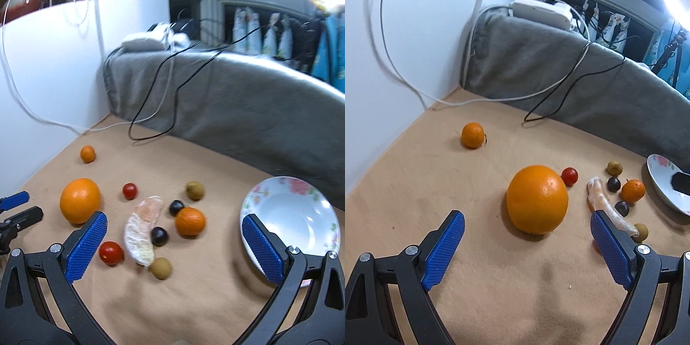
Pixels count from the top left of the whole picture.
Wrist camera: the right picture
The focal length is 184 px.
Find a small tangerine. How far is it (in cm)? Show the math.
Position in the image: (472, 135)
Endpoints: (468, 123), (476, 149)
Span in the image = sqrt((476 - 468)**2 + (149 - 123)**2) = 27 px
Physical span ~ 3.8 cm
Depth = focal length * physical span / span in the image = 184 * 3.8 / 27 = 25.9 cm
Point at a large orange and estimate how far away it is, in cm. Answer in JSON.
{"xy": [537, 200], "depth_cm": 16.1}
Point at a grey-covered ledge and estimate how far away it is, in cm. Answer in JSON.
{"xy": [591, 90], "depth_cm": 33.6}
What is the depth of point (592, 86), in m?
0.33
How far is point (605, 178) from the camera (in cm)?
29.1
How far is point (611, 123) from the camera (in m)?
0.37
